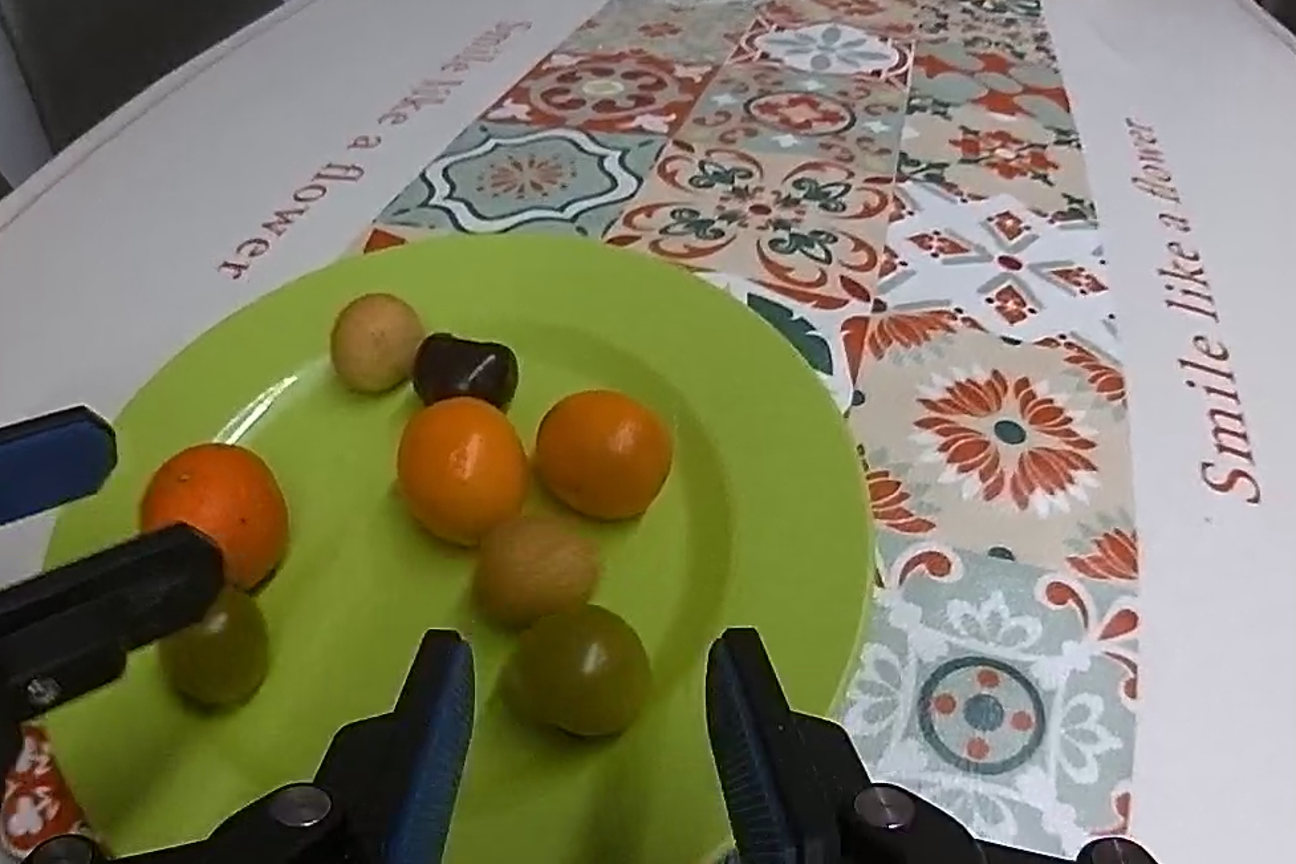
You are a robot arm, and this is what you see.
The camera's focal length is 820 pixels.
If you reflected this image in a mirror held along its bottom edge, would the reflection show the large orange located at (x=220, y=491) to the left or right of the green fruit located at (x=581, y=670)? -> left
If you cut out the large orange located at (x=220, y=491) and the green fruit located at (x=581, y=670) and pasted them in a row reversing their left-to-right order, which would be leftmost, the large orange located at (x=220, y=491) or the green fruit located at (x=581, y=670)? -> the green fruit
